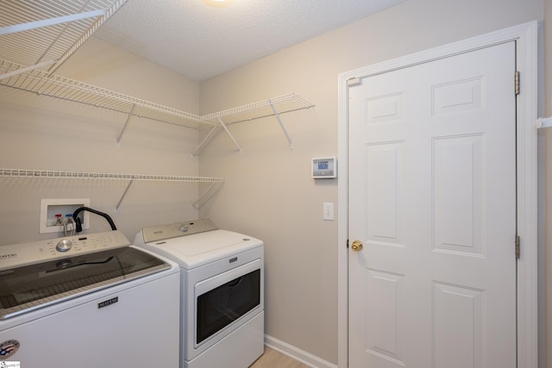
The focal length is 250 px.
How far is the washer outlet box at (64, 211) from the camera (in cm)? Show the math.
Endpoints: (39, 216), (89, 216)
Real size ~ 33.5 cm
Size in the image = 89 - 39 = 50 px
Distance from the camera = focal length * real size / size in the image = 250 * 33.5 / 50 = 167.5 cm
